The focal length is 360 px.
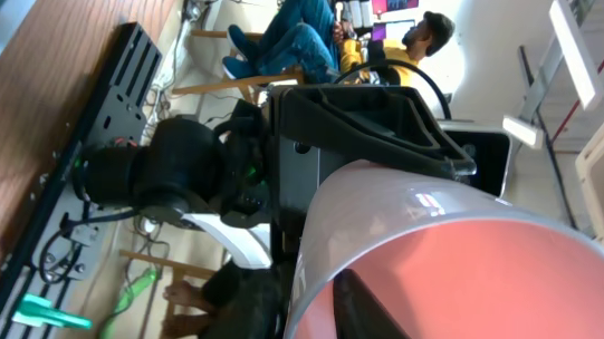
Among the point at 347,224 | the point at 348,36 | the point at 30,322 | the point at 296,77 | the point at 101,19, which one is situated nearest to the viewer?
the point at 347,224

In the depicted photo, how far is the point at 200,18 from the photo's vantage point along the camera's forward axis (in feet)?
7.519

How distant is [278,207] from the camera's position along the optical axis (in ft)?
0.586

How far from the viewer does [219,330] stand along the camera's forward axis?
0.205 feet

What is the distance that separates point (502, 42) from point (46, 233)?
458.9 cm

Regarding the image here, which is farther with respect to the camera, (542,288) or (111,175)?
(111,175)

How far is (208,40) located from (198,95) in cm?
42.6

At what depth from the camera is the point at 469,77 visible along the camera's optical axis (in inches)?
170.93

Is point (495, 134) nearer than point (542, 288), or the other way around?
point (542, 288)

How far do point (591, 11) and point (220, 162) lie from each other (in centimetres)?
409.5

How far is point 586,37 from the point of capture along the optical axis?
3271 millimetres

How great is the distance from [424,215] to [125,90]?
43.5 cm

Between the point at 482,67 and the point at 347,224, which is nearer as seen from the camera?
the point at 347,224

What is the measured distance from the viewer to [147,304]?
1833 millimetres

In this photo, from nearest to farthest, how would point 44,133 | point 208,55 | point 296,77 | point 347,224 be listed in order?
point 347,224 < point 44,133 < point 296,77 < point 208,55

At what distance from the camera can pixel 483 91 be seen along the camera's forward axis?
447.0cm

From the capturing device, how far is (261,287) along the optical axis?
81 millimetres

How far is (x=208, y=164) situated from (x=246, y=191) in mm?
53

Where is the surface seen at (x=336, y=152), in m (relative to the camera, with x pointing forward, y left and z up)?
(0.133, -0.013, 0.006)

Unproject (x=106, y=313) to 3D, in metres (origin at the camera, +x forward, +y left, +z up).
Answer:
(1.574, 0.848, -0.626)

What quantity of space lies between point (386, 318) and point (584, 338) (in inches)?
2.50

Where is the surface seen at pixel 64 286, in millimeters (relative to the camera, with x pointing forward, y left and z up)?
(342, 225, -110)

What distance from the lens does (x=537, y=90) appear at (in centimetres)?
410.9
